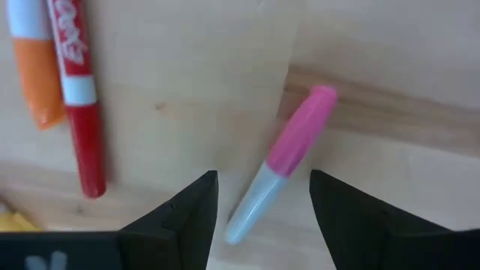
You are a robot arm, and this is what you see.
### Compute the lateral displacement of the pink-capped marker at 305,124 from the center of the fingertips.
right 1.3cm

### How far does the camera sit from the pink-capped marker at 305,124?
roughly 9.0cm

